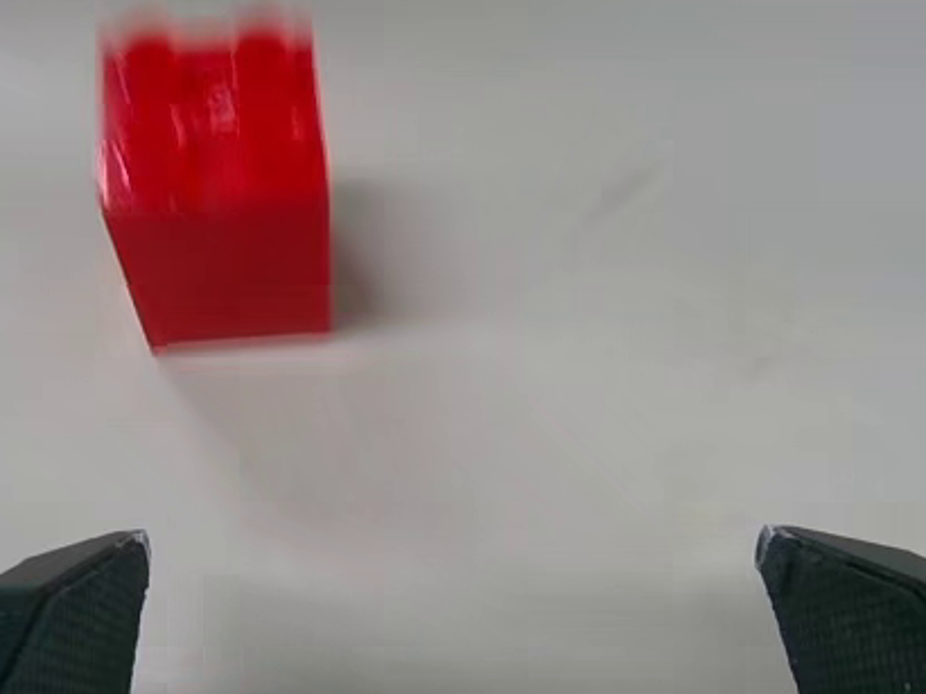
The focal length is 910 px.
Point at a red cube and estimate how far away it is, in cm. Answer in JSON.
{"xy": [217, 179], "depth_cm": 11.5}
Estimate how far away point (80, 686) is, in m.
0.078
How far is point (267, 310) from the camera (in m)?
0.135
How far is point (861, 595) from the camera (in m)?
0.081
